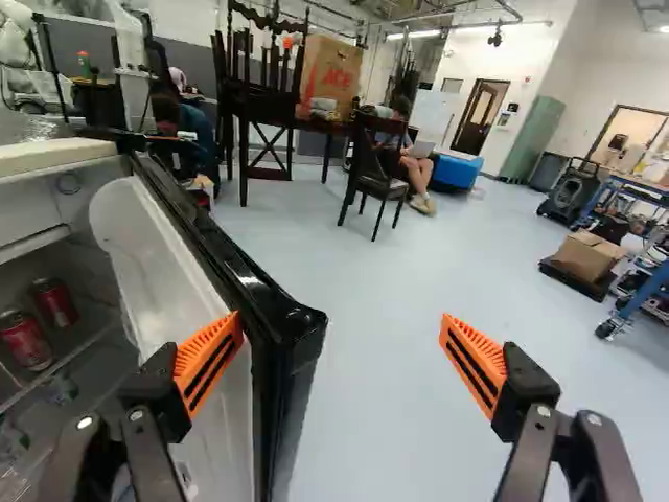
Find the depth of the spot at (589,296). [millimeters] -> 2029 millimeters.
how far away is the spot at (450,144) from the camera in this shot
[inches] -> 261.3 inches.
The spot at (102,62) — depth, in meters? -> 2.281 meters.
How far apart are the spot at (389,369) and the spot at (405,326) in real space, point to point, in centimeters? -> 29.6 centimeters.
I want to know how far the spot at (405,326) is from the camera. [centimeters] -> 132.3 centimeters.
